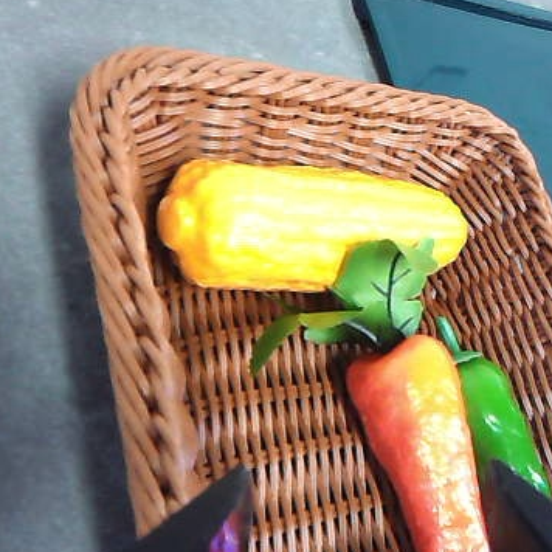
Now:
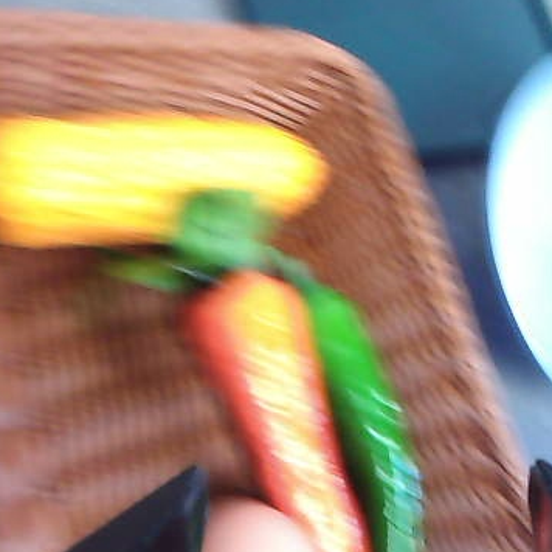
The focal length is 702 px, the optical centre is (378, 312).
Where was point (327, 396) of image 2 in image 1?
[475, 465]
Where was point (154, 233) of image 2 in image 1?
[328, 286]
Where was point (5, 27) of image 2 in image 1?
[218, 76]
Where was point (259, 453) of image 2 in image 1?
[409, 518]
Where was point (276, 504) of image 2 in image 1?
out of view
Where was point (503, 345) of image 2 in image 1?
out of view
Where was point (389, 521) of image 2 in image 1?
out of view
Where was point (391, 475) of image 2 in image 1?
out of view
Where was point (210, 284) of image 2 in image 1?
[370, 339]
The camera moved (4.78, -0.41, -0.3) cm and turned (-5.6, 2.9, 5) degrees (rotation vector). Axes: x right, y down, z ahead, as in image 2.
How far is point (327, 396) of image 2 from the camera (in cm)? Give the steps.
In image 1: (475, 465)
Lens distortion: small
Without the rotation = (475, 465) rotated by (5.6, -2.9, -5) degrees = (448, 387)
Shift in x = 448 - 327 = 121 px
Pixels from centre = 448 - 378 = 70 px
Depth = (focal length · move right - pixels from centre · move ahead) / shift = (702 · 4.78 - 70 · (-0.3)) / 121 = (3355.56 - (-21)) / 121 = 3376.56 / 121 = 27.9 cm
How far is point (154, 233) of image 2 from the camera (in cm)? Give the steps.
In image 1: (328, 286)
Lens distortion: small
Without the rotation = (328, 286) rotated by (5.6, -2.9, -5) degrees = (286, 223)
Shift in x = 286 - 154 = 132 px
Pixels from centre = 286 - 378 = -92 px
Depth = (focal length · move right - pixels from centre · move ahead) / shift = (702 · 4.78 - (-92) · (-0.3)) / 132 = (3355.56 - 27.6) / 132 = 3327.96 / 132 = 25.2 cm
